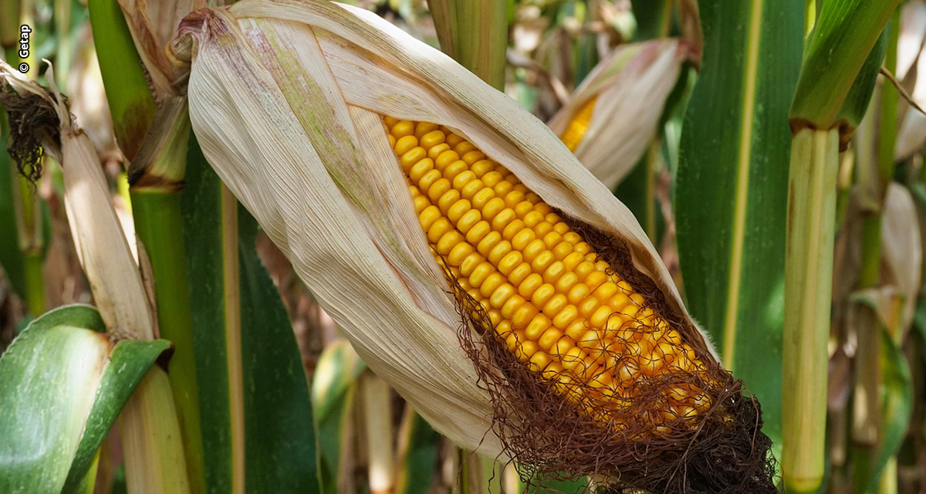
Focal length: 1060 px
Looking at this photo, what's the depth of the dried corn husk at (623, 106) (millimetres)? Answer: 571 millimetres from the camera.
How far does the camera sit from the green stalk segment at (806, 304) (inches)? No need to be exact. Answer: It's 16 inches away.
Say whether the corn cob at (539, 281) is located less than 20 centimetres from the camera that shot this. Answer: No.
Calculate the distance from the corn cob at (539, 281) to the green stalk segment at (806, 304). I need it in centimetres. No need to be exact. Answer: About 12 centimetres apart.
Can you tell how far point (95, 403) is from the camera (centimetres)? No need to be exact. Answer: The camera is 36 centimetres from point (95, 403).
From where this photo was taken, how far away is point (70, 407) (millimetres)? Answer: That's 363 millimetres.
